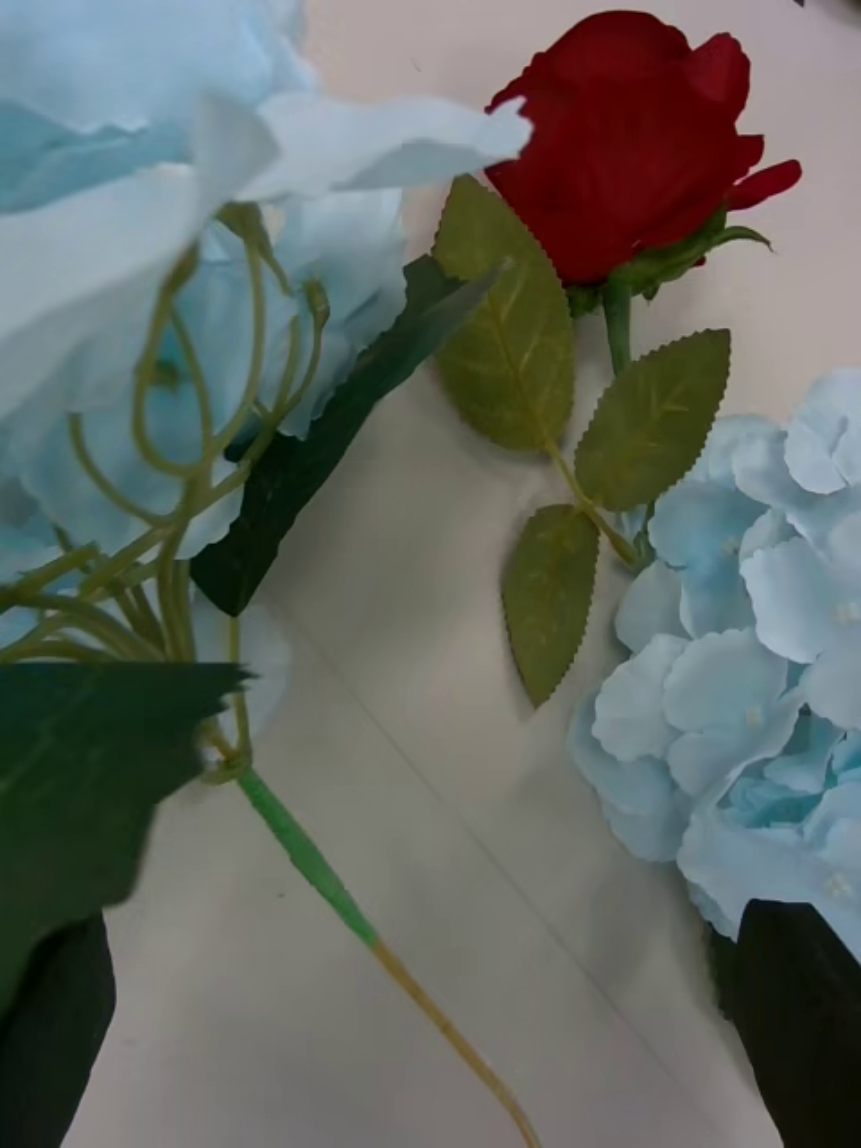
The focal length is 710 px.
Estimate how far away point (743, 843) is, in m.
0.17
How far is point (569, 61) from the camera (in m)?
0.17
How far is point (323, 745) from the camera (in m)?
0.18
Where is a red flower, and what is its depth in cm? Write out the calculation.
Pixel: (628, 135)
Endpoints: (501, 195), (748, 73)
Size in the image = sqrt((748 - 501)^2 + (195 - 73)^2) = 275 px
True size ≈ 7.0 cm
Depth = focal length * true size / size in the image = 710 * 7.0 / 275 = 18.1 cm
